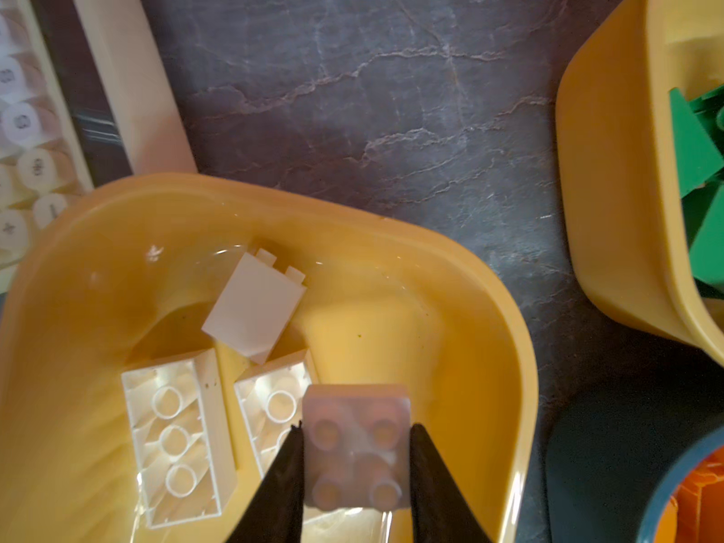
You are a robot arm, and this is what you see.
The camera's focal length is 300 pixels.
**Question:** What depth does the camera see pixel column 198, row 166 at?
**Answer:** Pixel column 198, row 166 sits about 6.0 inches away.

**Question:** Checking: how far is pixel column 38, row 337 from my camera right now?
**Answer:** Pixel column 38, row 337 sits about 3.7 inches away.

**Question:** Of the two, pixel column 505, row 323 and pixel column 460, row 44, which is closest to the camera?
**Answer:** Going with pixel column 505, row 323.

